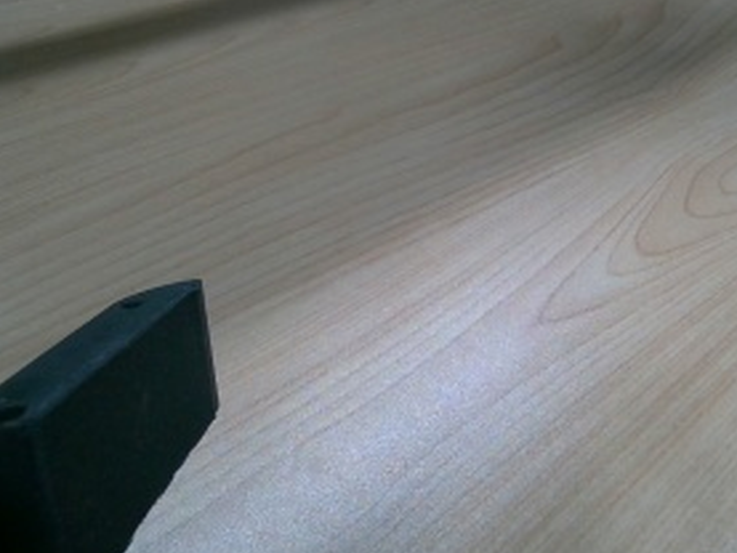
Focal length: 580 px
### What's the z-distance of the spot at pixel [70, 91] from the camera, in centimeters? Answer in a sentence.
Looking through the camera, the spot at pixel [70, 91] is about 33.4 centimeters away.

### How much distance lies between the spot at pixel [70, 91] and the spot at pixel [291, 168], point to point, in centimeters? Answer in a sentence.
The estimated distance from the spot at pixel [291, 168] to the spot at pixel [70, 91] is 15.7 centimeters.

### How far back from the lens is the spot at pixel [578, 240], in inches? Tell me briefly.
The depth of the spot at pixel [578, 240] is 8.3 inches.

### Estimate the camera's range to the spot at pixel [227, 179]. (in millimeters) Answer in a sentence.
Seen from the camera, the spot at pixel [227, 179] lies at a depth of 257 millimeters.

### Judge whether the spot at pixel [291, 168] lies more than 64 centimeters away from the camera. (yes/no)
no

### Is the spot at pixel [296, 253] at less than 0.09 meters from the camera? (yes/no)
no

